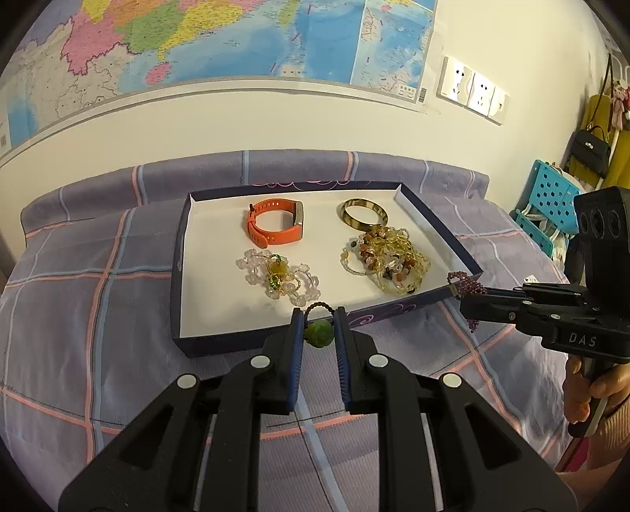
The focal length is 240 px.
distance from camera to the orange watch? No need to be exact.
=> 9 inches
is the orange watch thinner than 2 inches across
Write 1 for yes and 0 for no.
=> 0
